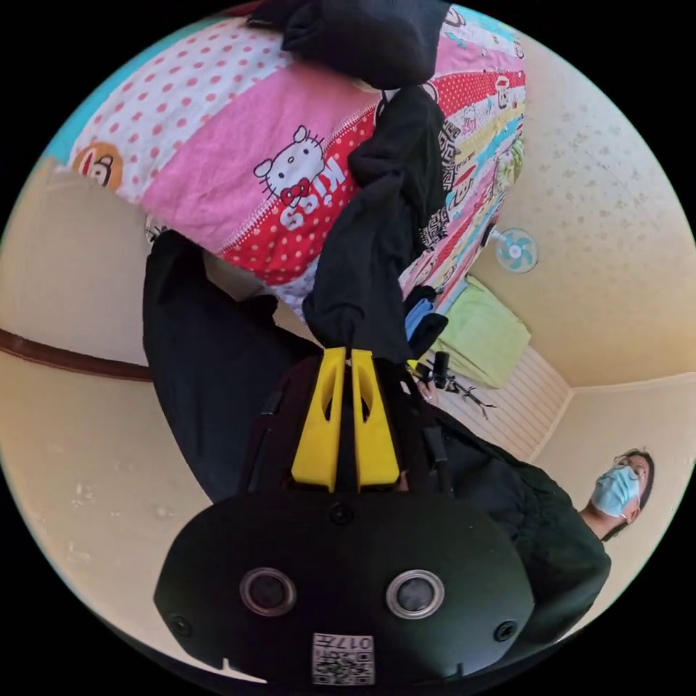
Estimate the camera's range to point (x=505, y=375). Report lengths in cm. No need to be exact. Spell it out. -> two hundred seventeen centimetres
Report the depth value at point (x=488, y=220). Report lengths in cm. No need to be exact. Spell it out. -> one hundred nine centimetres
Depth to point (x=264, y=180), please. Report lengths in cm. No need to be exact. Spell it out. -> sixteen centimetres
